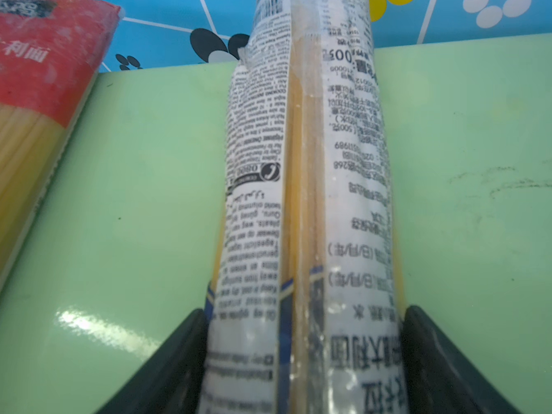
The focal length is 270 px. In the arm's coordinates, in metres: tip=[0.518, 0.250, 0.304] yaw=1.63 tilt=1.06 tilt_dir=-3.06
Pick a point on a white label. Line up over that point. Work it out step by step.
White label: at (366, 383)
Spot straight below the gripper: (299, 324)
Offset right in the picture ≈ 0.017 m
Offset up in the picture ≈ -0.015 m
Picture right, in the arm's axes = (cos(yaw), sin(yaw)) = (cos(1.63), sin(1.63)) = (-0.059, 0.998)
Picture up, in the arm's axes = (-sin(yaw), cos(yaw)) = (-0.998, -0.059)
Move = offset right × picture right + offset up × picture up = 0.017 × (-0.059, 0.998) + (-0.015) × (-0.998, -0.059) = (0.014, 0.018) m
Goal = tip + move = (0.518, 0.250) + (0.014, 0.018) = (0.532, 0.268) m
Length of the move = √(0.014² + 0.018²) = 0.023 m
Lined up to begin with (within 0.02 m)? 0.023 ≥ 0.02, so no
